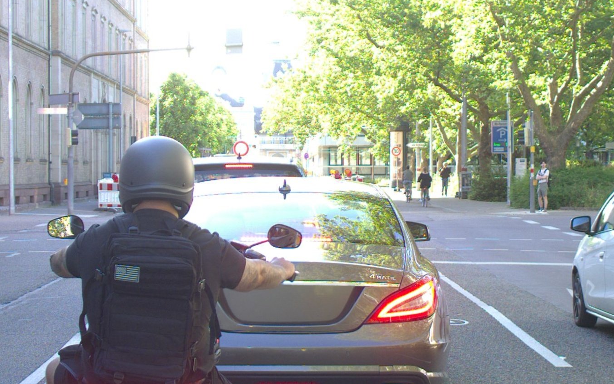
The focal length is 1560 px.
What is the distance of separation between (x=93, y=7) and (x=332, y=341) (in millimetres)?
60694

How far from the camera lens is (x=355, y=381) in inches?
312

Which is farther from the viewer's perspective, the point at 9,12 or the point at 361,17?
the point at 361,17

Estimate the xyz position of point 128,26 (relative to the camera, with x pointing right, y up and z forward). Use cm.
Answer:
(-916, 842, 7991)

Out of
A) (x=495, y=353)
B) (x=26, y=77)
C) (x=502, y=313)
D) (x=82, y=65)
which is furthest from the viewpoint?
(x=82, y=65)

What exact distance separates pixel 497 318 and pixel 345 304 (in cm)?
775

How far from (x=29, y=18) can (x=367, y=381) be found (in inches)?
1866

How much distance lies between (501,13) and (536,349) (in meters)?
42.5

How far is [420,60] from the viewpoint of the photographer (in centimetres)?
7313

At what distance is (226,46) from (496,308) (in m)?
36.0

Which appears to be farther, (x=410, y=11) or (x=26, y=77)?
(x=410, y=11)

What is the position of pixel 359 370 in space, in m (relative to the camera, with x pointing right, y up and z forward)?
(0.27, -0.90, 7.94)

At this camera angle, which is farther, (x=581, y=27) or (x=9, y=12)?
(x=581, y=27)

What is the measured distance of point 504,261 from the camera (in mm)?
25247

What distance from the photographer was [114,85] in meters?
73.9

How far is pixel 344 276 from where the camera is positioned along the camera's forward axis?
8.07m

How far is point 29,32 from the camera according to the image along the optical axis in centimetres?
5229

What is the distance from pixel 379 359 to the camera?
8.05 m

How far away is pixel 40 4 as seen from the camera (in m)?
55.9

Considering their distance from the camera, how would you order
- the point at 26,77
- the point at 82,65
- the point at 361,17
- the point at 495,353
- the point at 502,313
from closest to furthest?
the point at 495,353 → the point at 502,313 → the point at 26,77 → the point at 82,65 → the point at 361,17

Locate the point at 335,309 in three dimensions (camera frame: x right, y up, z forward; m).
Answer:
(0.15, -0.61, 8.12)

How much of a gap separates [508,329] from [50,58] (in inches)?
1763

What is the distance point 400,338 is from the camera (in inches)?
318
